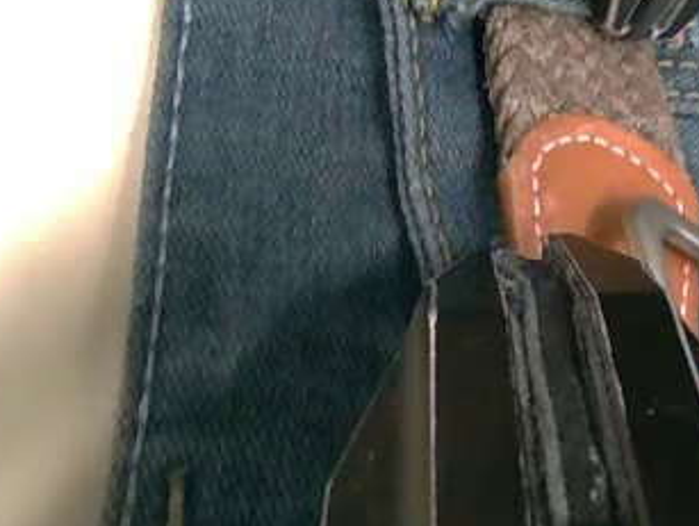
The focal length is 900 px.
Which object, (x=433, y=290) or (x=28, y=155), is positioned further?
(x=28, y=155)

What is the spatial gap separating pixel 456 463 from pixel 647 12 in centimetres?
7.7

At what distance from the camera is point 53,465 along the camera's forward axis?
115mm

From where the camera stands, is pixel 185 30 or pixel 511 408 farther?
pixel 185 30

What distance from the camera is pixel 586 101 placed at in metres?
0.111

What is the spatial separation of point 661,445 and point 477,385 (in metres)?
0.014

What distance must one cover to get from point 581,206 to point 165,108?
0.173ft

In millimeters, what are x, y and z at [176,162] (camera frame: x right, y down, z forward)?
(-21, -12, 113)

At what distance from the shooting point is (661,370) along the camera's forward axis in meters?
0.065

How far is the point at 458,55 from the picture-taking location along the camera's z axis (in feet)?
0.382

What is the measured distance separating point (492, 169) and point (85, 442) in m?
0.060

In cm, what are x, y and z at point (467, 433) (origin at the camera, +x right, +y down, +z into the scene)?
(0.8, 1.2, 6.3)

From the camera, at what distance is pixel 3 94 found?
12.3cm

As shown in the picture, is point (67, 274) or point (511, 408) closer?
point (511, 408)

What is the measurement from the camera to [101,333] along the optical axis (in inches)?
4.68

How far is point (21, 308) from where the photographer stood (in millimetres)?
118

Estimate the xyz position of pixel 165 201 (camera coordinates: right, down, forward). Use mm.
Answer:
(-22, -8, 111)

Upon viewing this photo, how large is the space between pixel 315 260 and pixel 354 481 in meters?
0.049

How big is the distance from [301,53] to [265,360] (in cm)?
4.1

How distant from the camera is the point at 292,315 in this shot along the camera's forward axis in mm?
109

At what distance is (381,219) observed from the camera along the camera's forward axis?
11.3 cm
